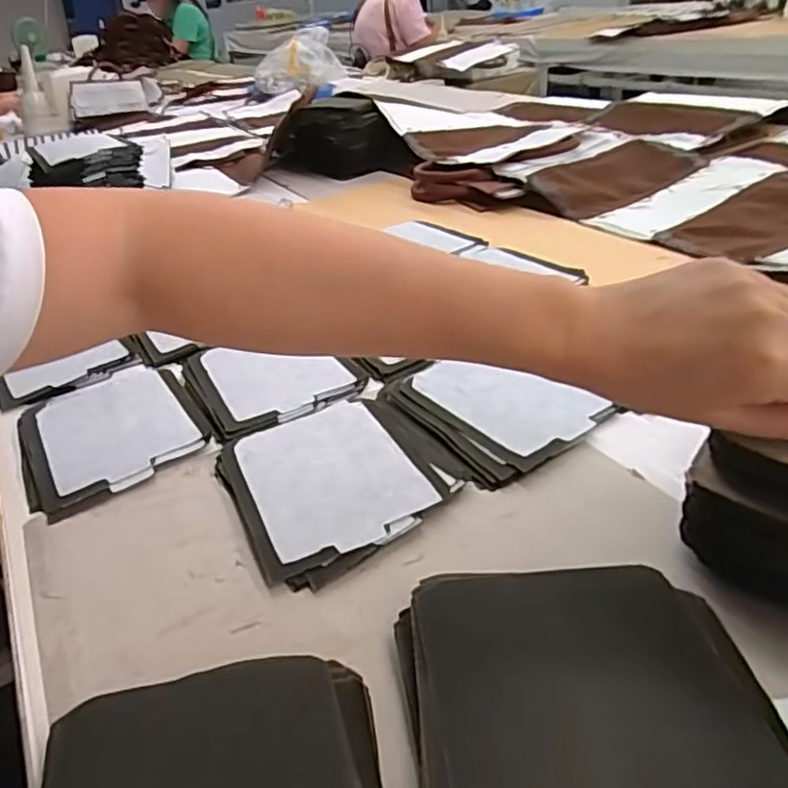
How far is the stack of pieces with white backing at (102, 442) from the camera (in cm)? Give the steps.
Edge pixels: (26, 477), (193, 407)
Physical span ≈ 14.9 cm
Span in the image = sqrt((193 - 26)^2 + (477 - 407)^2) = 181 px
Focal length ≈ 650 px
Distance from the camera = focal length * physical span / span in the image = 650 * 14.9 / 181 = 53.5 cm
